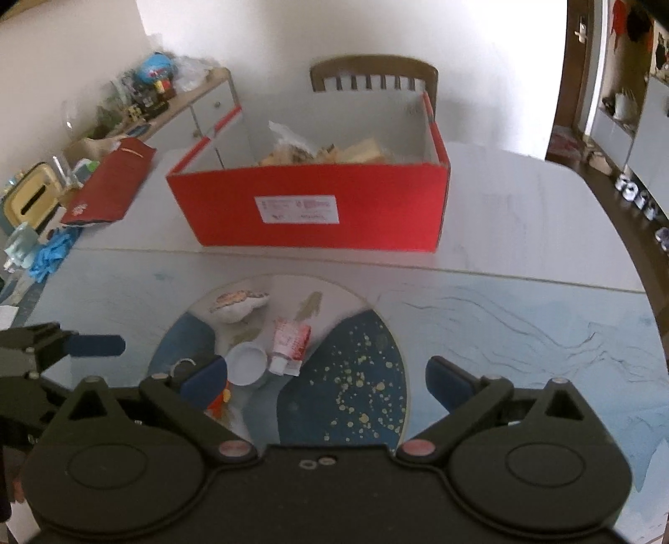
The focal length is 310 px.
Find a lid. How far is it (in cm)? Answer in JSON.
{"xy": [246, 361], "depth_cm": 25.7}
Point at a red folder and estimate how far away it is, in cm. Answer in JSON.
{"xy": [110, 184], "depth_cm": 46.8}
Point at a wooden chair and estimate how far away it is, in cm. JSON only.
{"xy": [374, 65], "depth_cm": 86.9}
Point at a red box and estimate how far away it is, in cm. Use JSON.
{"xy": [317, 205], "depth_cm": 28.0}
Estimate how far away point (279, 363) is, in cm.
23.2
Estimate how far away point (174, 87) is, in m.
0.903
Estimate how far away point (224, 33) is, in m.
0.838
